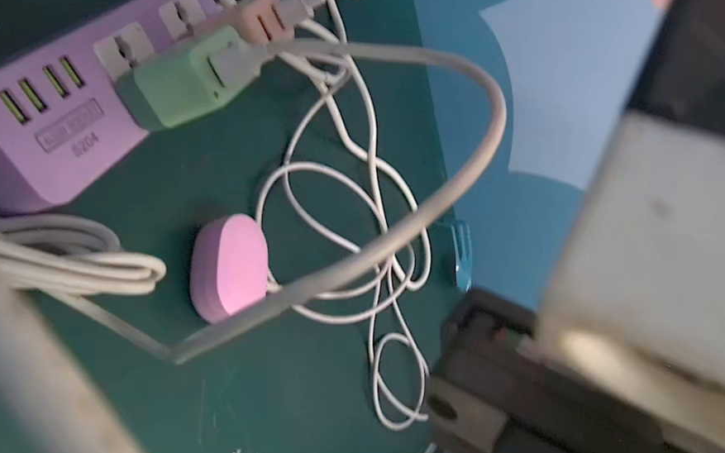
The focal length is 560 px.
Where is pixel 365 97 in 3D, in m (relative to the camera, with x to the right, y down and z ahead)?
(0.007, -0.109, 0.514)

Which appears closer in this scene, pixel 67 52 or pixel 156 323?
pixel 67 52

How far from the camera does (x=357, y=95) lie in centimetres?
53.4

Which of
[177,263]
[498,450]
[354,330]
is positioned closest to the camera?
[498,450]

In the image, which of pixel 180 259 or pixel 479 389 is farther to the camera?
pixel 180 259

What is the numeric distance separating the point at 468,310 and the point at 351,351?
1.146ft

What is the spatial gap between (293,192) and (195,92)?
174 millimetres

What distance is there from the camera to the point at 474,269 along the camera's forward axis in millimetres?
798

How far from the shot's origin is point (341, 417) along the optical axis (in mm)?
440

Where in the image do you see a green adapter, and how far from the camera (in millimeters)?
[188, 81], 252 millimeters

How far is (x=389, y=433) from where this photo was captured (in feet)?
1.65

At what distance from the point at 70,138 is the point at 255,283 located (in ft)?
0.42

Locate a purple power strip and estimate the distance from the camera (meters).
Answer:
(33, 142), 0.230 meters

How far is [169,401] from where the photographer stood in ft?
1.00

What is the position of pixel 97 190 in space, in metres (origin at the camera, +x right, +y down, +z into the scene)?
(-0.121, -0.016, 0.287)

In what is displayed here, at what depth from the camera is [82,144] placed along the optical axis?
0.25 meters

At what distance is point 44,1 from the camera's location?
0.28 m

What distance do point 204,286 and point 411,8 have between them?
0.52 meters

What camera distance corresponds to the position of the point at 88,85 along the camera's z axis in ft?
0.83
